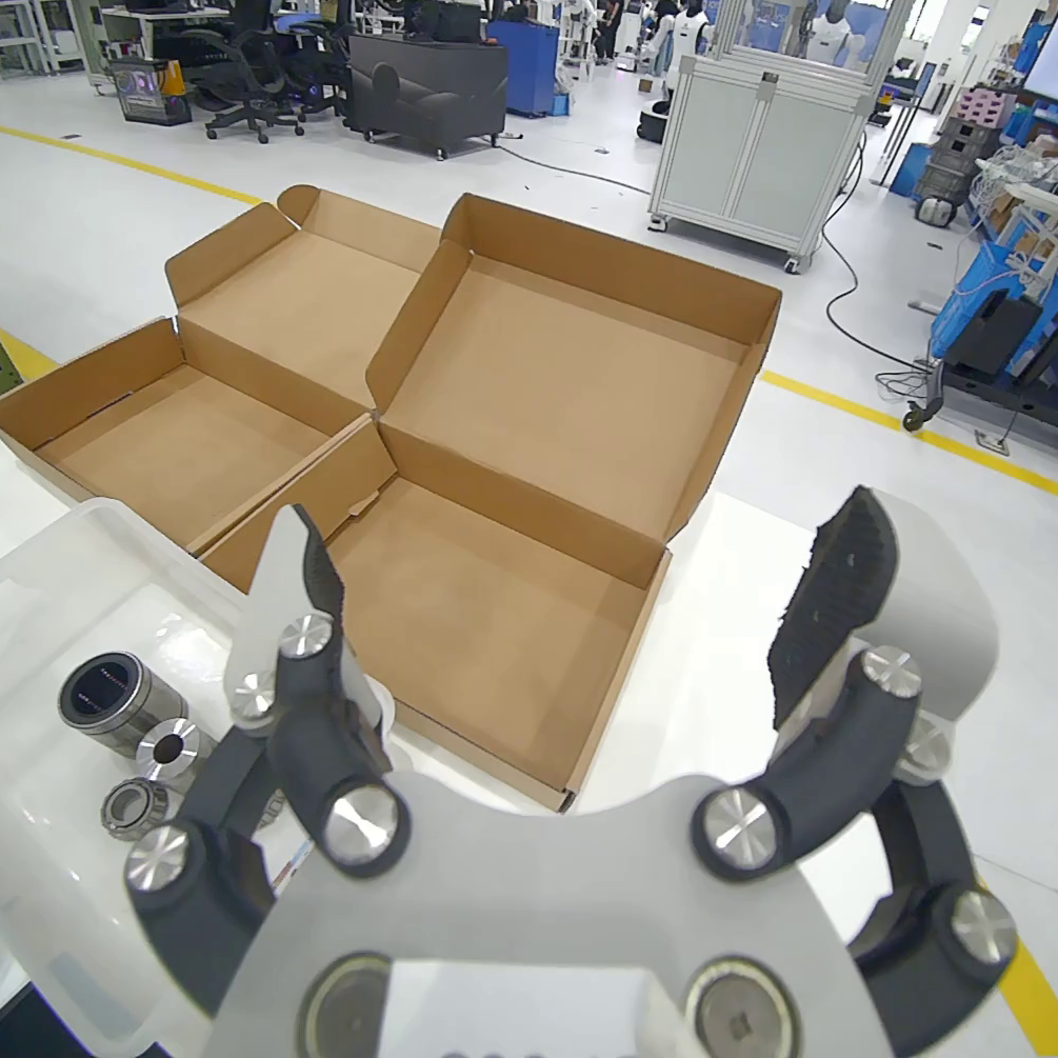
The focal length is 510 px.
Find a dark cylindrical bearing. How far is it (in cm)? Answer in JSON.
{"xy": [115, 700], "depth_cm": 32.3}
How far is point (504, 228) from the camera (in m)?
0.491
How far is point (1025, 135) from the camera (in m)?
3.426
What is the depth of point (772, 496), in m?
1.435
